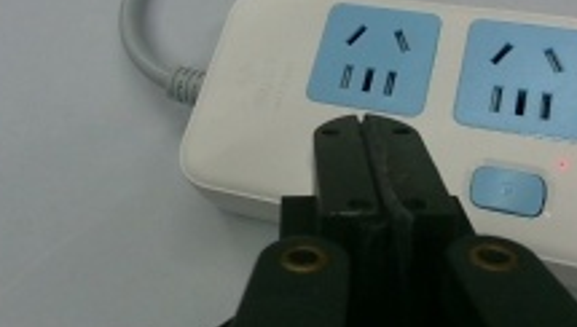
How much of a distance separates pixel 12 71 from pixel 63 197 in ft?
0.211

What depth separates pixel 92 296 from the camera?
0.638ft

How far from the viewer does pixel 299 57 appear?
0.174 meters

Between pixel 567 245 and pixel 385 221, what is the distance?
79 millimetres

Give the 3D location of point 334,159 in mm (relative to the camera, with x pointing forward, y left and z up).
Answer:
(99, -8, 1)

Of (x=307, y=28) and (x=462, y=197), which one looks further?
(x=307, y=28)

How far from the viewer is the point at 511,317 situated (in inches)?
2.43

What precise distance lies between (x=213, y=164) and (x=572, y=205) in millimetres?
96

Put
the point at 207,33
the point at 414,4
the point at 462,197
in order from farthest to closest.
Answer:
1. the point at 207,33
2. the point at 414,4
3. the point at 462,197

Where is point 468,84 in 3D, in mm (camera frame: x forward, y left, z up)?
(158, -50, 22)

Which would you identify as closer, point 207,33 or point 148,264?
point 148,264

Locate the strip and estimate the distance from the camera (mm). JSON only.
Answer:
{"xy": [551, 191], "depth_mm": 144}

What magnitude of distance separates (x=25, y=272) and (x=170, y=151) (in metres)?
0.063

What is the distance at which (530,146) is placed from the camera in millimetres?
148

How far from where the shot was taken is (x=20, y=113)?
22.8 cm

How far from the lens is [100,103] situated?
8.72 inches

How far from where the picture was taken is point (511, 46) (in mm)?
159

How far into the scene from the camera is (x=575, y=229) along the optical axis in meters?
0.140
